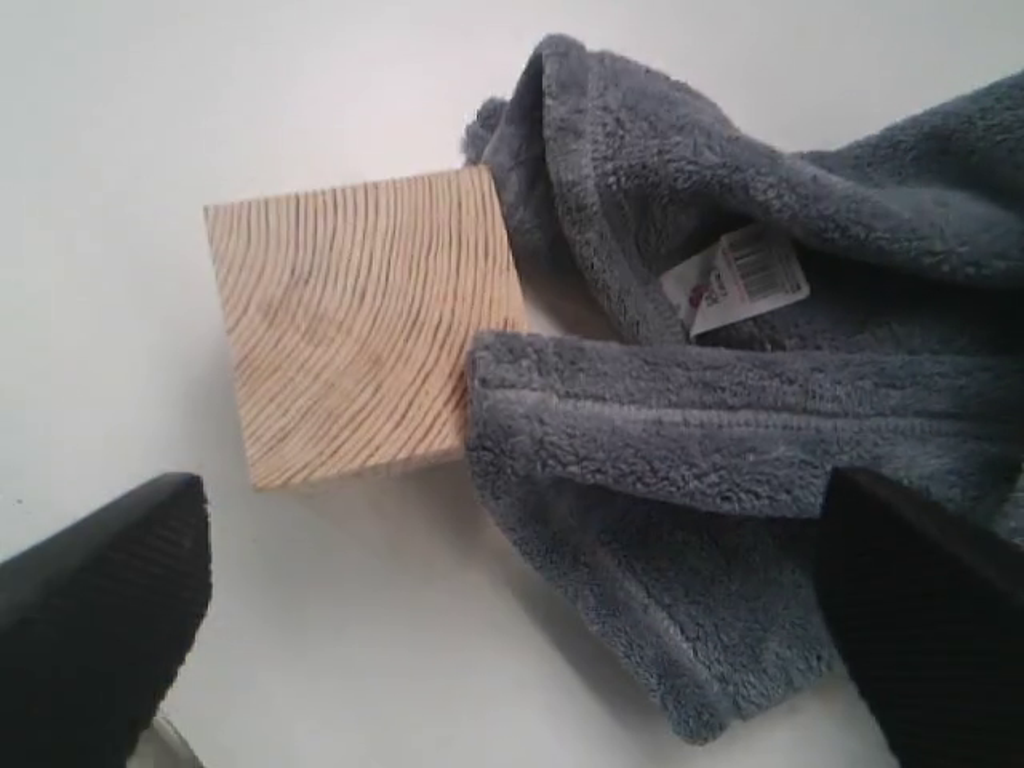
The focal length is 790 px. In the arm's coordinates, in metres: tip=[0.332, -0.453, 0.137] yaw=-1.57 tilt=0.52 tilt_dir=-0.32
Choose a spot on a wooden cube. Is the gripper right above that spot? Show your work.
Wooden cube: at (360, 320)
Spot straight below the gripper: (430, 496)
Offset right in the image ~ -0.026 m
Offset up in the image ~ 0.050 m
Image right, in the arm's axes = (cos(yaw), sin(yaw)) = (cos(-1.57), sin(-1.57)) = (0.001, -1.000)
Image up, in the arm's axes = (-sin(yaw), cos(yaw)) = (1.000, 0.001)
Move = offset right * image right + offset up * image up = -0.026 * (0.001, -1.000) + 0.050 * (1.000, 0.001) = (0.050, 0.026) m
New position = tip + move = (0.332, -0.453) + (0.050, 0.026) = (0.382, -0.427) m
Distance to move = sqrt(0.050**2 + 0.026**2) = 0.056 m
Lined up (within 0.02 m)? 0.056 >= 0.02, so no
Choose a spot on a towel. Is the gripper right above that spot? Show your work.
Towel: at (752, 432)
Spot straight below the gripper: (430, 496)
Offset right in the image ~ 0.085 m
Offset up in the image ~ 0.021 m
Image right, in the arm's axes = (cos(yaw), sin(yaw)) = (cos(-1.57), sin(-1.57)) = (0.001, -1.000)
Image up, in the arm's axes = (-sin(yaw), cos(yaw)) = (1.000, 0.001)
Move = offset right * image right + offset up * image up = 0.085 * (0.001, -1.000) + 0.021 * (1.000, 0.001) = (0.021, -0.085) m
New position = tip + move = (0.332, -0.453) + (0.021, -0.085) = (0.353, -0.538) m
Distance to move = sqrt(0.021**2 + (-0.085)**2) = 0.088 m
Lined up (within 0.02 m)? 0.088 >= 0.02, so no
